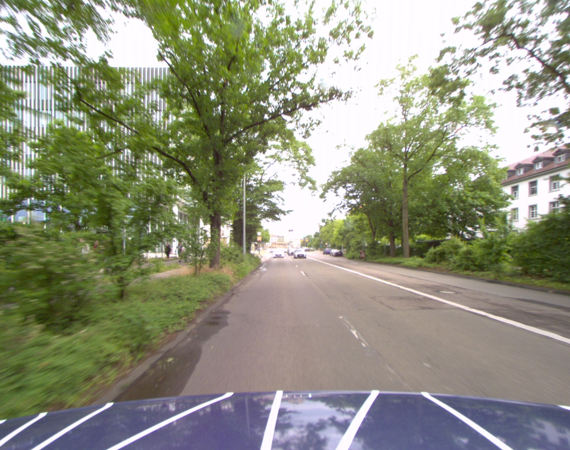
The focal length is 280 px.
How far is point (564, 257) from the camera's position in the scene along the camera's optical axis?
36.9ft

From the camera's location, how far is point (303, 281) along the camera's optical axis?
1285cm

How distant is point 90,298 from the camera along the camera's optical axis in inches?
164

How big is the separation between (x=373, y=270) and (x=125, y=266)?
53.0 feet

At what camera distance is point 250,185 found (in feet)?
84.1

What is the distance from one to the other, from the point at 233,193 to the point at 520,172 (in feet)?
159

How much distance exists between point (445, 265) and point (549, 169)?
30703 millimetres

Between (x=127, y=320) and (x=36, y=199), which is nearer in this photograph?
(x=127, y=320)

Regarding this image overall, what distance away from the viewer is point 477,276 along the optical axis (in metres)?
15.4

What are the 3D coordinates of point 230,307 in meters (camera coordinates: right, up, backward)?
(-1.55, -2.36, -7.86)

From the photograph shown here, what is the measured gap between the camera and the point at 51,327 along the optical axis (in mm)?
3860

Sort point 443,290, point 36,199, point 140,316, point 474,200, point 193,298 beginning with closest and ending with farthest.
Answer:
1. point 140,316
2. point 193,298
3. point 443,290
4. point 36,199
5. point 474,200

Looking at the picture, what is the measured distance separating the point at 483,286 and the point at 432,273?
6.01m

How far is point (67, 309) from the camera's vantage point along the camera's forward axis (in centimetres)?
432

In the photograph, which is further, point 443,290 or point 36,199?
point 36,199

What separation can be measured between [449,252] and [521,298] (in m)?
11.7

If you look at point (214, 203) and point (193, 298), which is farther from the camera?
point (214, 203)

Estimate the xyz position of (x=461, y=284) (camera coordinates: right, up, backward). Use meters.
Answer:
(7.66, -2.60, -12.31)

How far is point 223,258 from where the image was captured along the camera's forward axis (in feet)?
56.1

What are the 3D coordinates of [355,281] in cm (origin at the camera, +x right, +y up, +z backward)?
(312, -251, -1241)

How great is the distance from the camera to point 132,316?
4.85 meters

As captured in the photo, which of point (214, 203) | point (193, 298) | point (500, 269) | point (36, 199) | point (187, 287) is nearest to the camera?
point (193, 298)

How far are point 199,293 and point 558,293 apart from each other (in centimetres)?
1253
